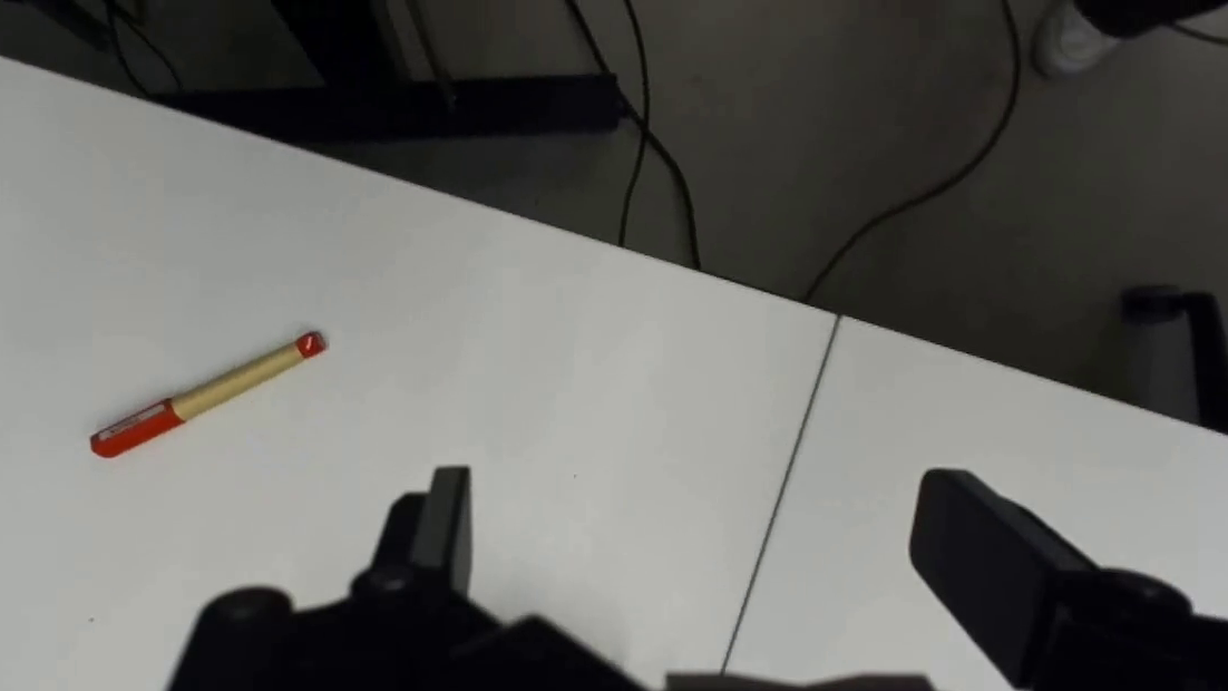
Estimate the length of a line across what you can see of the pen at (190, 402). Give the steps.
Physical size ≈ 13.5 cm
Endpoints: (93, 451), (323, 336)
Size in the image = √((323 - 93)² + (451 - 336)²) = 257 px
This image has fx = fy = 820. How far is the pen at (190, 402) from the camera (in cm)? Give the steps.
Distance from the camera = focal length × physical size / size in the image = 820 × 13.5 / 257 = 43.1 cm
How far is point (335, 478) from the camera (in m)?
0.45
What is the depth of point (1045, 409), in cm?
45.4
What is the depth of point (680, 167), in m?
1.25
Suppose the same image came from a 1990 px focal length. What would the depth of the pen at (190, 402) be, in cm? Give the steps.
Distance from the camera = focal length × physical size / size in the image = 1990 × 13.5 / 257 = 104.5 cm
